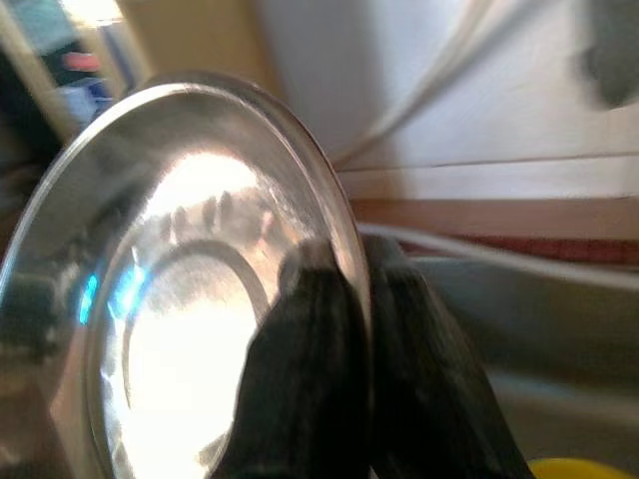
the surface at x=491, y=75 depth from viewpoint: 32 cm
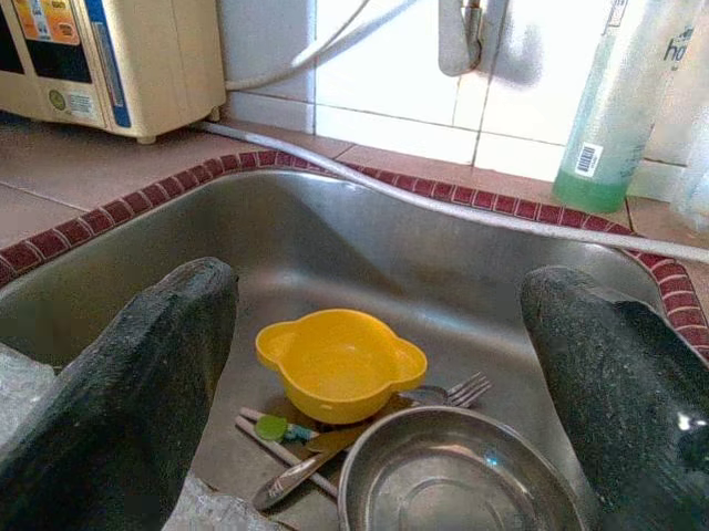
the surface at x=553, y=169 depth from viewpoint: 44 cm
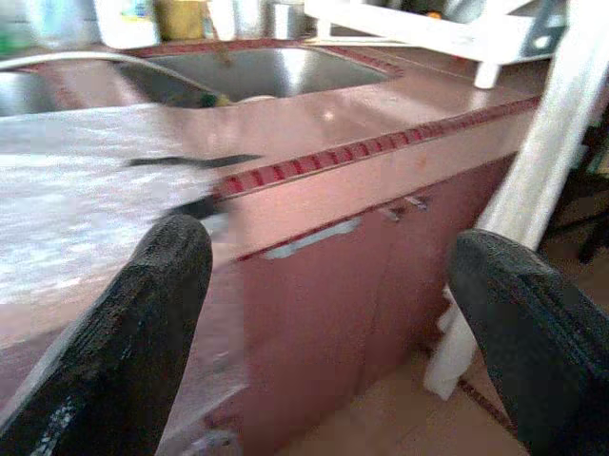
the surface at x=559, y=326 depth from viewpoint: 6 cm
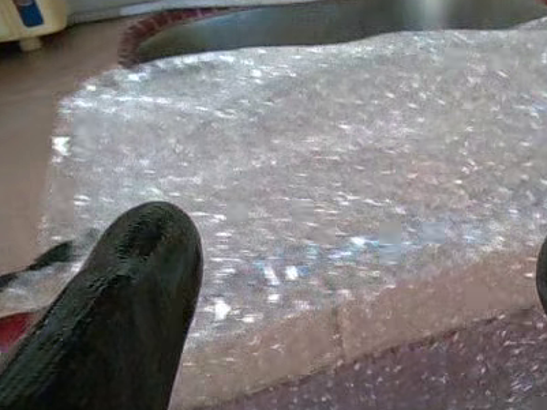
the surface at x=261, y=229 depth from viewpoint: 24 cm
